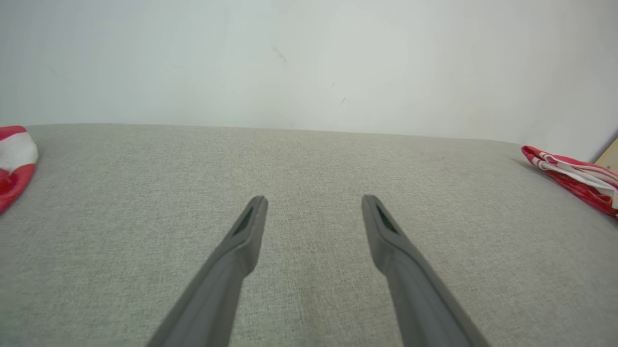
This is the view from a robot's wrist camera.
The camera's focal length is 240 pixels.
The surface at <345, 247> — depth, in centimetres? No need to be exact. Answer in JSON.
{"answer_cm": 18}
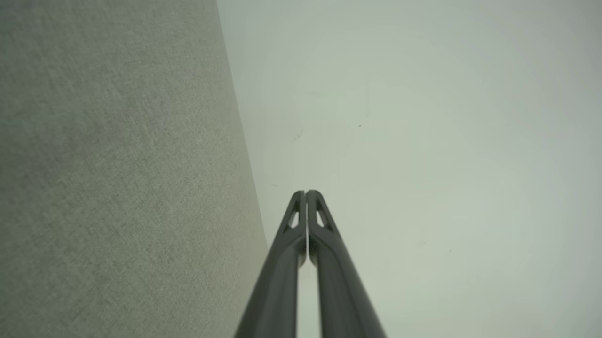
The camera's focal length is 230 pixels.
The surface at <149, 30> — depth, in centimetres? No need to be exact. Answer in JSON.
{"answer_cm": 16}
